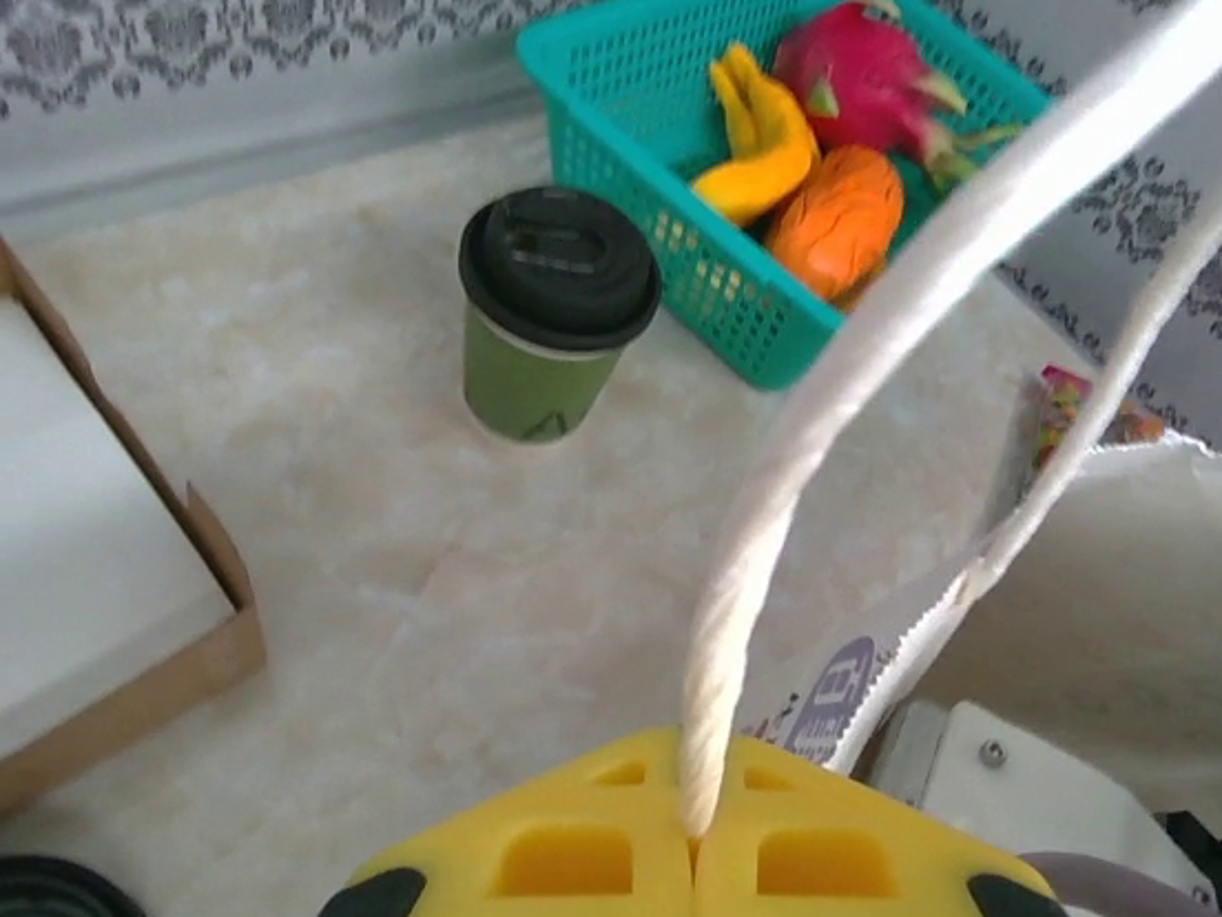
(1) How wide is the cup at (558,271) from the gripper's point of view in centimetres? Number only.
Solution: 8.0
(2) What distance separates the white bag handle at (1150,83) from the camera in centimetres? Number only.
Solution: 4.9
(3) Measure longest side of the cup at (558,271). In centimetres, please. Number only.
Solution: 12.0
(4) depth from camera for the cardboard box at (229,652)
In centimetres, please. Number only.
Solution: 32.3
